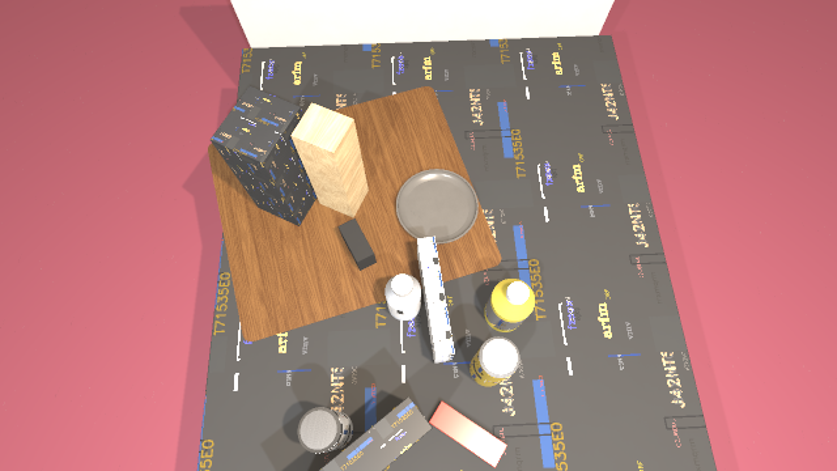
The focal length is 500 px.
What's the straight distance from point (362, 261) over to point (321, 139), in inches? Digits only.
8
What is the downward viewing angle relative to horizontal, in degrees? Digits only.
68
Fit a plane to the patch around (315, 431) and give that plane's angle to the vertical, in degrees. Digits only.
90
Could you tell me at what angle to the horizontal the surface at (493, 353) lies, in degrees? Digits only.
0
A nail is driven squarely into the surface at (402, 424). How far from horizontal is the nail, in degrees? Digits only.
90
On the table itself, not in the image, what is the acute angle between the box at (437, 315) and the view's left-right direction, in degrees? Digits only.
81
